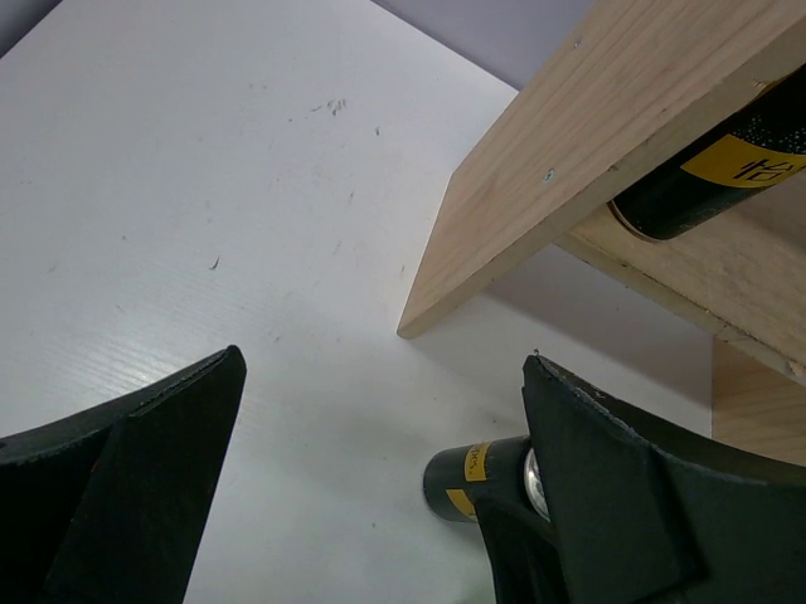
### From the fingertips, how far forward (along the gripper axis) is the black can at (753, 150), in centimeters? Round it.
10 centimeters

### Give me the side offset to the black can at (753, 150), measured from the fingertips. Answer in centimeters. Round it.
15 centimeters right

